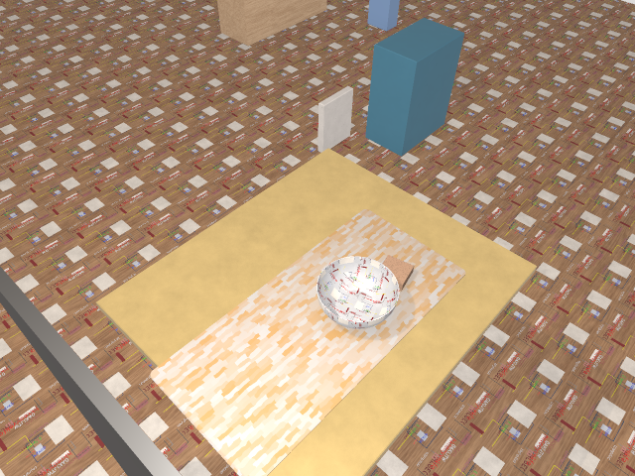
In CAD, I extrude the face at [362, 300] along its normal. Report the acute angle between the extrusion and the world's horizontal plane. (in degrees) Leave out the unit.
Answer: 90
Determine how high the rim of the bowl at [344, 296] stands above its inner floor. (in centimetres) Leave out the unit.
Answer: 7
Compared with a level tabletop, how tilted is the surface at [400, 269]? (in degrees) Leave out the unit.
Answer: 0
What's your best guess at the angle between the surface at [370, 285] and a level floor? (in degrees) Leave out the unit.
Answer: 42
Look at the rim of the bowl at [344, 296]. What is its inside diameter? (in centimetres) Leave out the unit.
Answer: 17
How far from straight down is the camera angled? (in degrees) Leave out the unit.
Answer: 43
